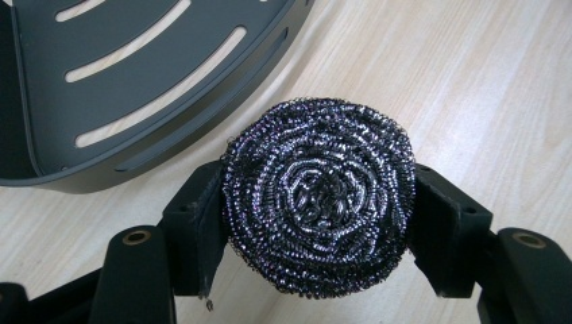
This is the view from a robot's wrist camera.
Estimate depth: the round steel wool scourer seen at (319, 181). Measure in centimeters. 8.1 centimeters.
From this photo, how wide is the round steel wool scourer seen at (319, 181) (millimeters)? 54 millimeters.
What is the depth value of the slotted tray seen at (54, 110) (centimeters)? 16.7 centimeters.
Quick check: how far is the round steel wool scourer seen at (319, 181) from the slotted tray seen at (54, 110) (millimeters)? 170 millimeters.
